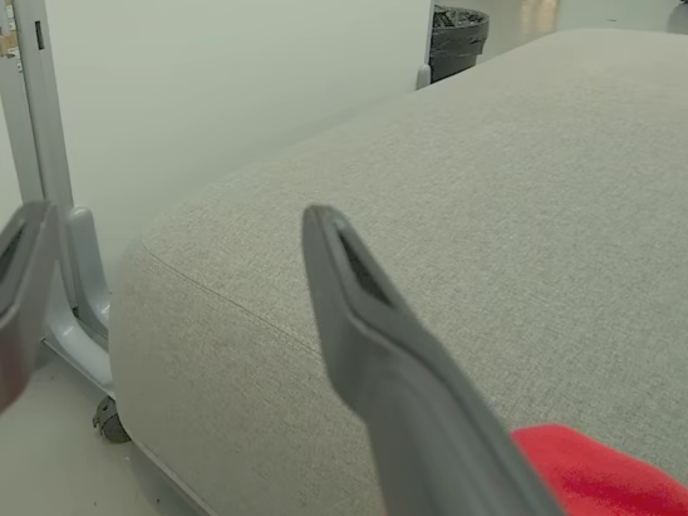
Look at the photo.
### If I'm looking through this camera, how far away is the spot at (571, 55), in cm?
101.3

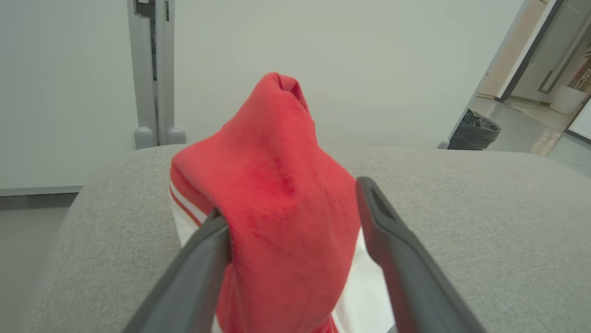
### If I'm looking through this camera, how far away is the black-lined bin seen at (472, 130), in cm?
104.0

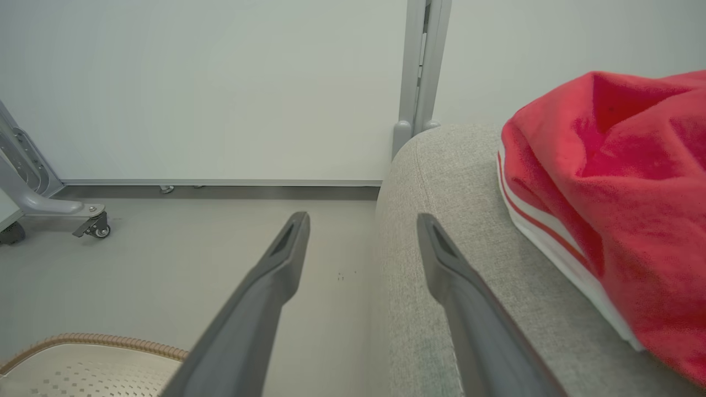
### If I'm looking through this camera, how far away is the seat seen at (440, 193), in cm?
22.4

